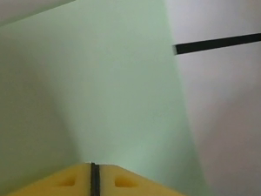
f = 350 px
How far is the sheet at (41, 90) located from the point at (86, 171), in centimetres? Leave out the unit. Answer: 2.6
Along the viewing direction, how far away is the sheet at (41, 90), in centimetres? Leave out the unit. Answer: 9.6
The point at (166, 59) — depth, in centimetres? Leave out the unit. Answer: 13.1
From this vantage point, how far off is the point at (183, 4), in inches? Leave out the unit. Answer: 5.3
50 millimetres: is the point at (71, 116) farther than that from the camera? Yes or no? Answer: Yes.
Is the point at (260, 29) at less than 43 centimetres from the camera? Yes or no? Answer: Yes.
